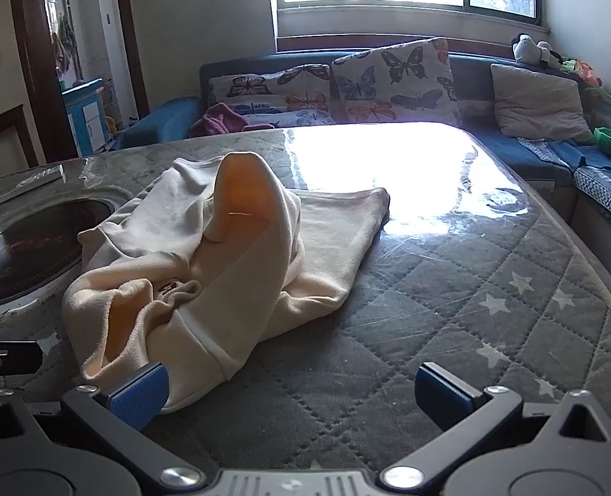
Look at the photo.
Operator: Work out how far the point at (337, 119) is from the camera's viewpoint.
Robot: About 176.2 centimeters from the camera.
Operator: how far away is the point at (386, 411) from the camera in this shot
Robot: Maybe 18.1 centimeters.
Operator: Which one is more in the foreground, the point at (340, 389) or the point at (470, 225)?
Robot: The point at (340, 389) is closer to the camera.
